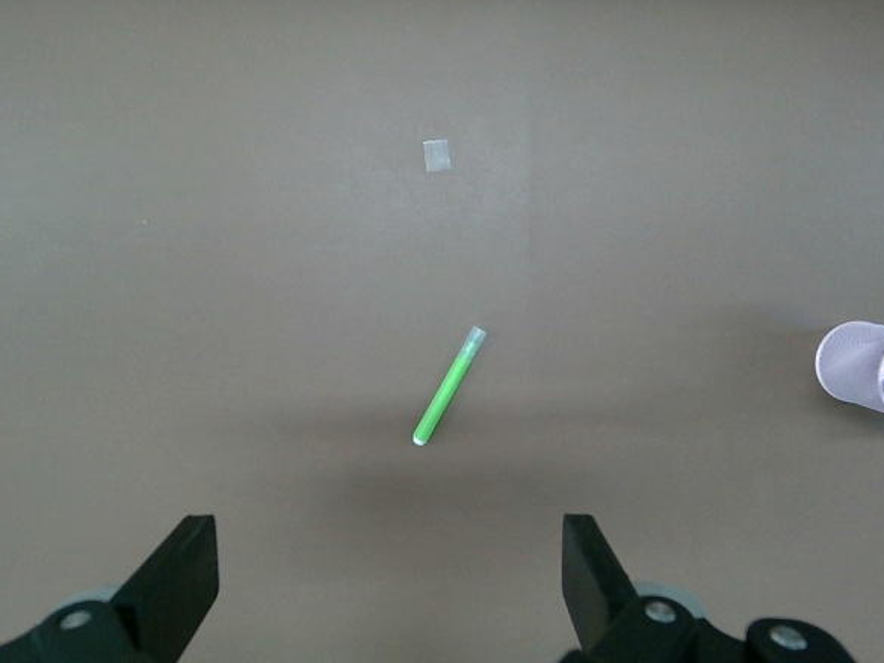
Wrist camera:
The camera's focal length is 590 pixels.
- would 90 cm of forward travel leave the gripper short of the green pen
(Y/N)
- N.
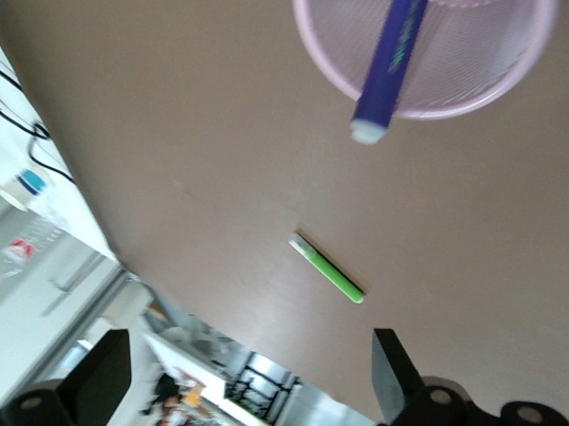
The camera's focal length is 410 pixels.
- would 10 cm of forward travel leave the gripper short of the green pen near (330, 270)
(Y/N)
- Y.
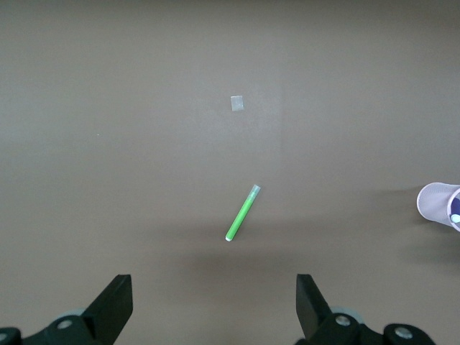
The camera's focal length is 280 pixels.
- would 17 cm of forward travel leave the gripper short of the green pen
(Y/N)
- Y.
